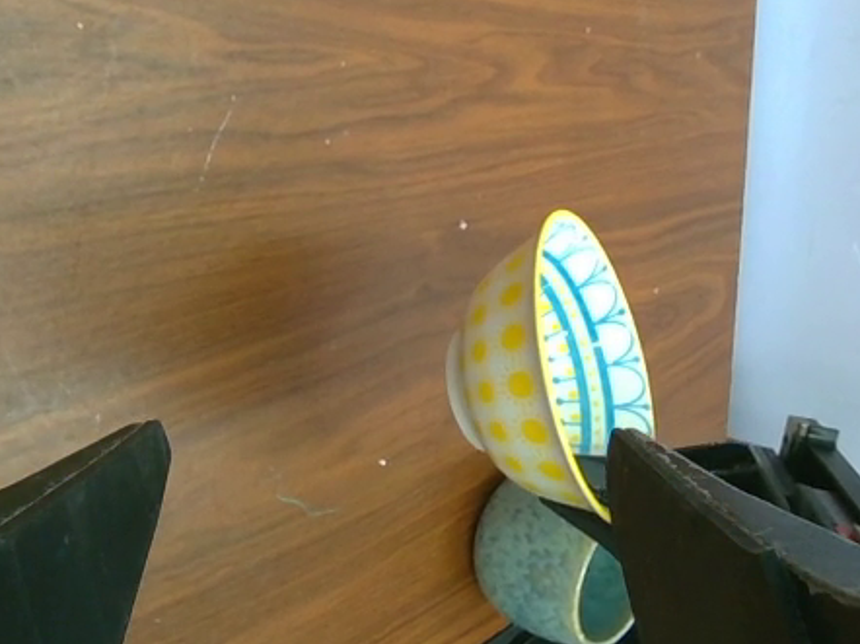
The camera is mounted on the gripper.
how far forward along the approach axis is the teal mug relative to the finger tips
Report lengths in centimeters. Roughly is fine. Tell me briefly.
About 10 cm.
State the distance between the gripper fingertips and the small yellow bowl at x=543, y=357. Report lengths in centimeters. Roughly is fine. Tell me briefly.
11 cm in a straight line.
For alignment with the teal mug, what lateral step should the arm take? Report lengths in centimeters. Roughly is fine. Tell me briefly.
Looks like 8 cm to the right.
